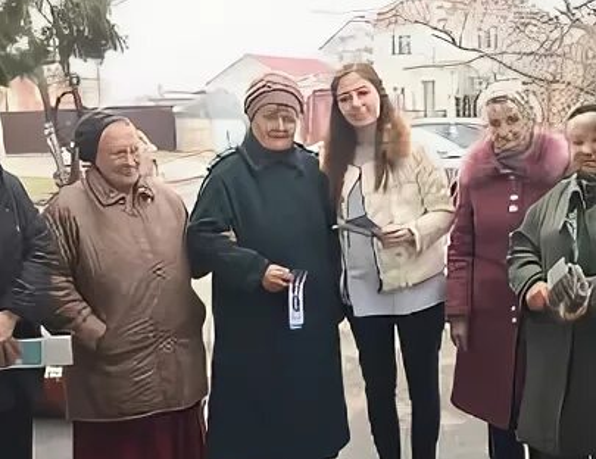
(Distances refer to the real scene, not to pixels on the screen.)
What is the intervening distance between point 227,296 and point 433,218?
1.72 feet

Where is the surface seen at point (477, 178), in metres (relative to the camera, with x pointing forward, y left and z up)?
(2.06, -0.42, 0.12)

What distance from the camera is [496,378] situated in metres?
2.06

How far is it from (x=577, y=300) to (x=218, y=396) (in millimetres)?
861

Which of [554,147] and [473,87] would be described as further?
[473,87]

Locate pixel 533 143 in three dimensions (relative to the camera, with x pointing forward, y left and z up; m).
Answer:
(2.03, -0.54, 0.20)

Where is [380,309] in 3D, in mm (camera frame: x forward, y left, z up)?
(2133, -199, -193)

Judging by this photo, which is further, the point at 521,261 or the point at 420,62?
the point at 420,62

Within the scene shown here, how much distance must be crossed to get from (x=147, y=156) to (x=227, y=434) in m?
0.67

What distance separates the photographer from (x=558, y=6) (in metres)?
2.40

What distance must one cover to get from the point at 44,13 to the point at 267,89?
0.80 meters

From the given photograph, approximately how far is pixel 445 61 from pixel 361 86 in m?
0.41

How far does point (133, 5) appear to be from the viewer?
2431mm

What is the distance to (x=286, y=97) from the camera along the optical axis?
6.59 ft

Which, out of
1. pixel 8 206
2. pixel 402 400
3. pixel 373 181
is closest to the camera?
pixel 8 206

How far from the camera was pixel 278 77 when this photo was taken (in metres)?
2.04

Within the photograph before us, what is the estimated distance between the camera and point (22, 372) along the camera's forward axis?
5.86ft

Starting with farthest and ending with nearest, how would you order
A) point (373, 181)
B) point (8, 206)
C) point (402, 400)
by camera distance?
point (402, 400) > point (373, 181) > point (8, 206)

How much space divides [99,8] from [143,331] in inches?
38.1

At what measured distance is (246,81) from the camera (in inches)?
94.3

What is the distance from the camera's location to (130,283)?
1942 mm

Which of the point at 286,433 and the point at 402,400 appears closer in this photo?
the point at 286,433

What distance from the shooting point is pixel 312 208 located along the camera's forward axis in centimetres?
207
